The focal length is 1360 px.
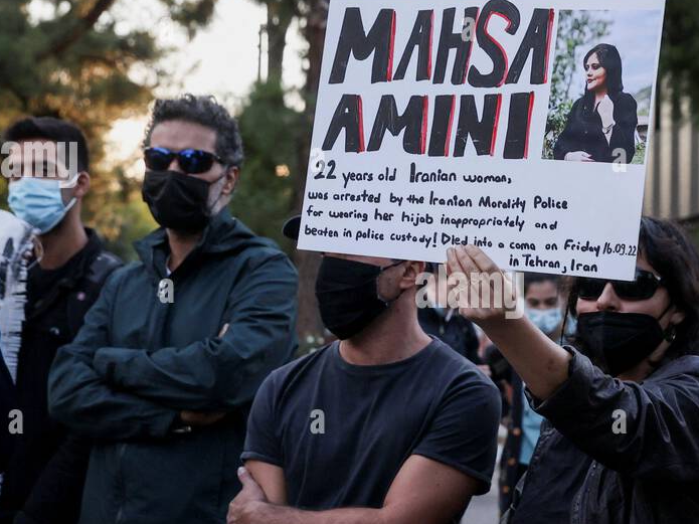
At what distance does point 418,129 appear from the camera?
283 cm

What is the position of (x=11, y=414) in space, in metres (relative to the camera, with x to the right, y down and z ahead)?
(-0.91, 0.41, 3.76)

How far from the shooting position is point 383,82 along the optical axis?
9.49 feet

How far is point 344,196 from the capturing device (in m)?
2.86

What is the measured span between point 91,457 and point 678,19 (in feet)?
41.6

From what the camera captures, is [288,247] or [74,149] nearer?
[74,149]

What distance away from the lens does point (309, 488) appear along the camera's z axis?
3148mm

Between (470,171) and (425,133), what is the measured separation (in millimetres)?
141

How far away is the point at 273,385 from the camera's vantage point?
333cm

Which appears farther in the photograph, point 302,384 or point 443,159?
point 302,384

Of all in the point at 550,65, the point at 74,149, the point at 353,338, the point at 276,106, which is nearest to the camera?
the point at 550,65

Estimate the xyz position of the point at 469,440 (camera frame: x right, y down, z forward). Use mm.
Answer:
(271, 404, 3076)

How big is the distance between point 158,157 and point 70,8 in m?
22.8

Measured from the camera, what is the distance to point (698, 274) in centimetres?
300

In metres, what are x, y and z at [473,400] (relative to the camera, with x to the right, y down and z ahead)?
(0.28, 0.32, 3.12)

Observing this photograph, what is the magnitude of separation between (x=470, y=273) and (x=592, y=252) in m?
0.25

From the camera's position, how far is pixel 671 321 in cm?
297

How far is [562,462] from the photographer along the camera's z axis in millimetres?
2950

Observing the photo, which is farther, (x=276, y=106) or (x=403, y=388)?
(x=276, y=106)

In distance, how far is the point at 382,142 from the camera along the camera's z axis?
2848mm

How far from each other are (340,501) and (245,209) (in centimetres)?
1410

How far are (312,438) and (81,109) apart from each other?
78.6 ft

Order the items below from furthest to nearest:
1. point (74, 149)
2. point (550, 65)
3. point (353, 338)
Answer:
point (74, 149) → point (353, 338) → point (550, 65)
